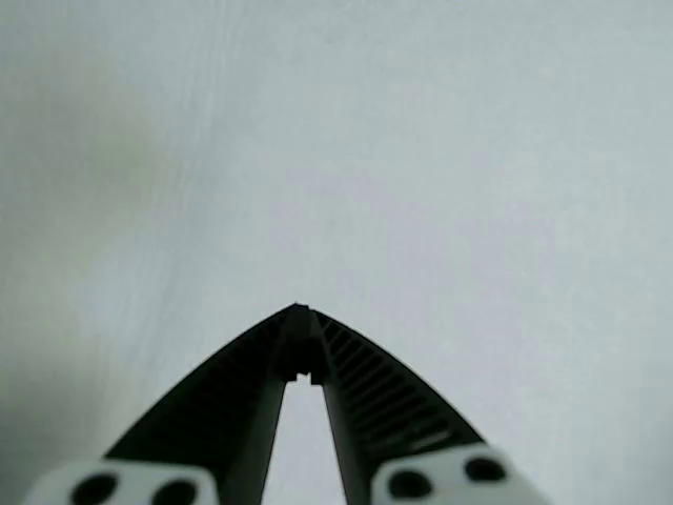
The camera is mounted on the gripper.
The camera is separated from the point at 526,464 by 235 mm.
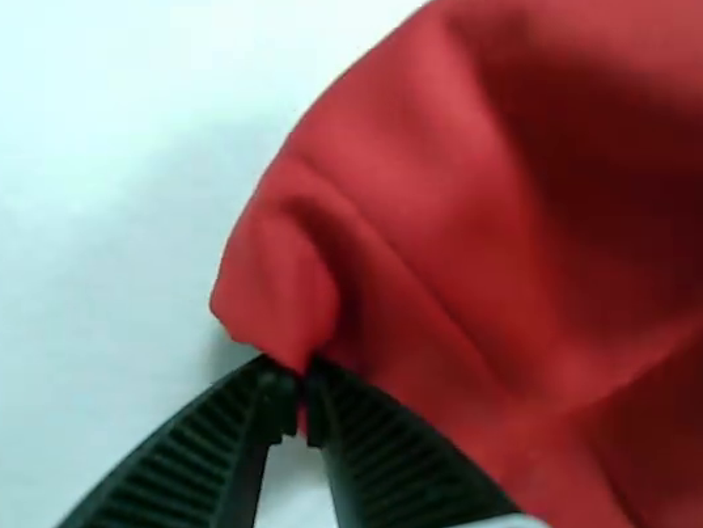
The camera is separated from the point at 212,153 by 219 mm.
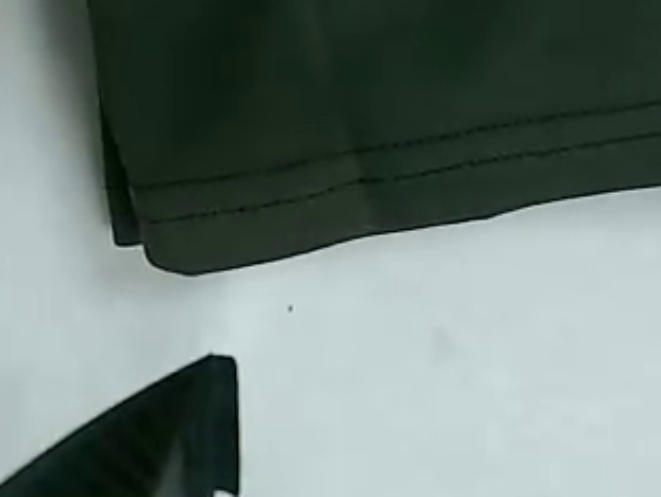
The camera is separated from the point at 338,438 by 221 mm.
